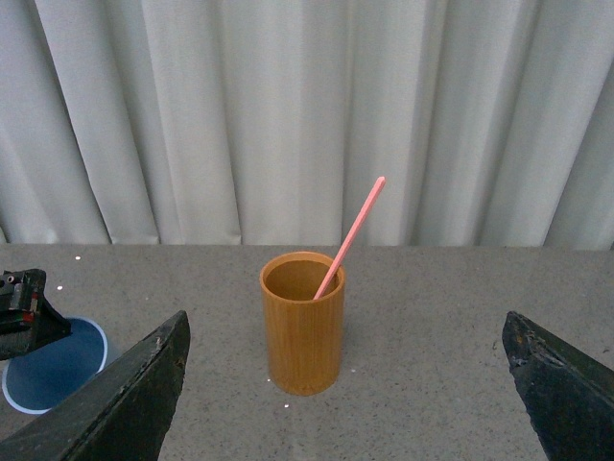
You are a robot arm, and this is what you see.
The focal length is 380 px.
Question: Is the width of the cup at (303, 326) smaller than 7 inches?
a: No
b: Yes
Answer: b: Yes

Question: In the image, should the cup at (303, 326) move up or down to reach the pink chopstick at (378, 186)?
a: down
b: up
Answer: b: up

